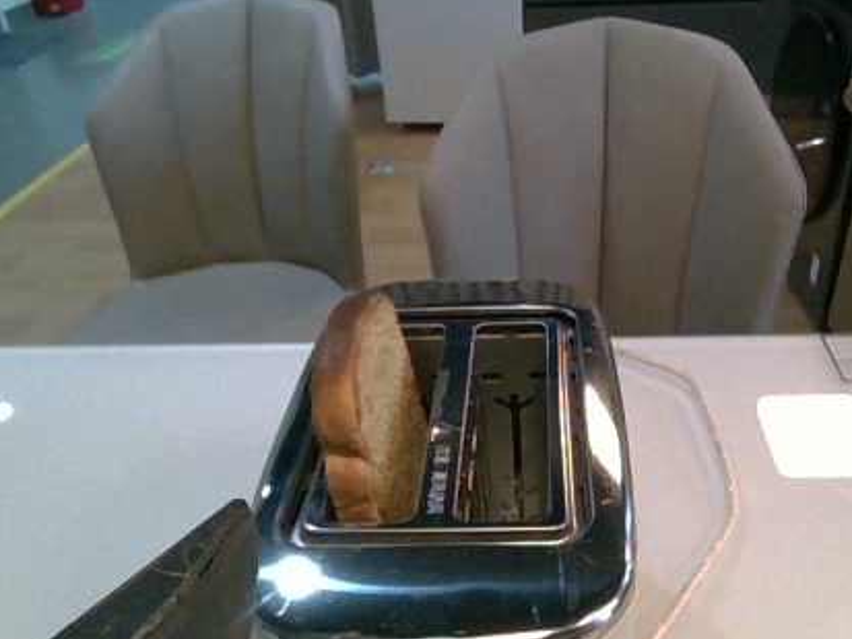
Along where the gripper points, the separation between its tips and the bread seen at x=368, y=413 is 19.9 centimetres.
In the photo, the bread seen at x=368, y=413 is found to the left of the gripper.
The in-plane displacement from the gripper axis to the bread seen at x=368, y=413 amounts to 7.3 centimetres left and 11.8 centimetres down.
